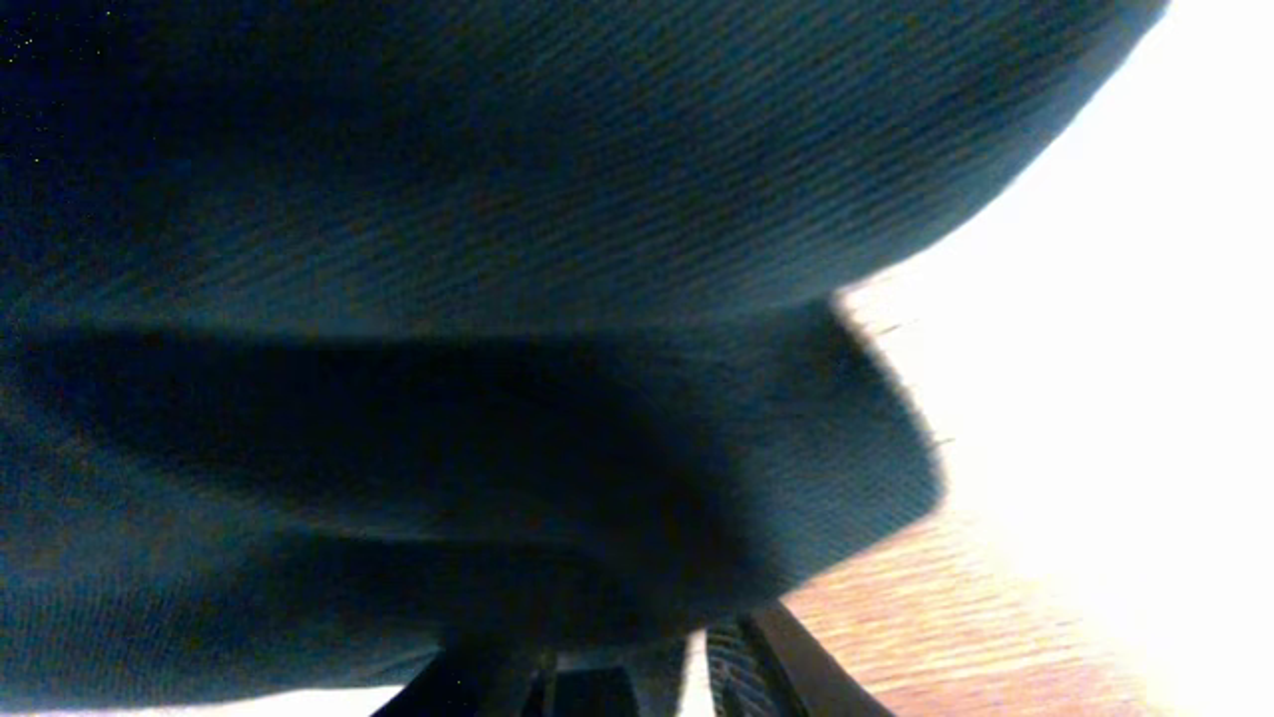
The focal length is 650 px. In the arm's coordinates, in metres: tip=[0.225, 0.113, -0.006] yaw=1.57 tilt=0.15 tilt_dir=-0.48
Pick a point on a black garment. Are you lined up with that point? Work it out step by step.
Black garment: pixel (444, 391)
Going straight down, the gripper lands at: (629, 593)
Gap right in the picture ≈ -0.022 m
Gap up in the picture ≈ 0.035 m
Picture right, in the arm's axes = (cos(yaw), sin(yaw)) = (cos(1.57), sin(1.57)) = (0.001, 1.000)
Picture up, in the arm's axes = (-sin(yaw), cos(yaw)) = (-1.000, 0.001)
Move = gap right × picture right + gap up × picture up = -0.022 × (0.001, 1.000) + 0.035 × (-1.000, 0.001) = (-0.035, -0.022) m
Goal = tip + move = (0.225, 0.113) + (-0.035, -0.022) = (0.190, 0.091) m
Length of the move = √((-0.035)² + (-0.022)²) = 0.041 m
Lined up (within 0.02 m)? 0.041 ≥ 0.02, so no
